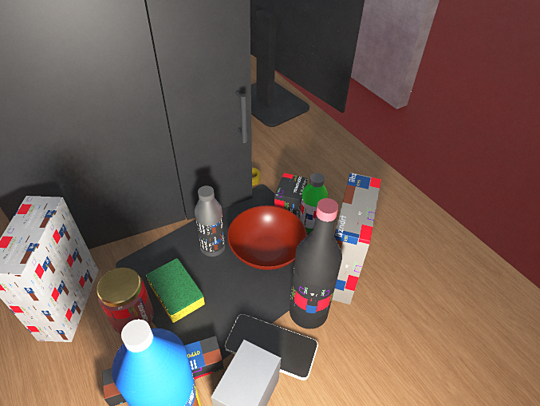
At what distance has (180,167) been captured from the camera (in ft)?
2.765

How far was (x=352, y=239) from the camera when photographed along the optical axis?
68.3 cm

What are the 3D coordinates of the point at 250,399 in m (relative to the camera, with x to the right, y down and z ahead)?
(-0.028, 0.287, 0.605)

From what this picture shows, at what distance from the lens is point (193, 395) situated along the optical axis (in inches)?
22.25

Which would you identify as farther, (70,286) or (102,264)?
(102,264)

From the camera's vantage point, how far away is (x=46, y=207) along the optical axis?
687 millimetres

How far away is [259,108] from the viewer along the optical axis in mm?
1266

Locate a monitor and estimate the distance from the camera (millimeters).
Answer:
(304, 34), 1038 millimeters

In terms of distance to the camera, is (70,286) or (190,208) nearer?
(70,286)

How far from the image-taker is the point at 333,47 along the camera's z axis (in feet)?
3.216

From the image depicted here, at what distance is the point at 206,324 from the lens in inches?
30.85

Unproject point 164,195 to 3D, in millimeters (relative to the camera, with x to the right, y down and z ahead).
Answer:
(-225, -16, 884)

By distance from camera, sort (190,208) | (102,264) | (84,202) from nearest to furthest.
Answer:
(84,202) → (102,264) → (190,208)

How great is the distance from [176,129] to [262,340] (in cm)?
42.2

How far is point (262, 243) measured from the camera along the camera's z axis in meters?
0.915

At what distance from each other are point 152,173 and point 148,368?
0.455m

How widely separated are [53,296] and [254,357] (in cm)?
34.9

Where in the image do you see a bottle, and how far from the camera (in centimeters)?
[210, 223], 81.3 centimeters

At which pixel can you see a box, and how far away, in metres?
[355, 232], 0.686 metres

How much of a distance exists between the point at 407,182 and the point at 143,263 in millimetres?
679
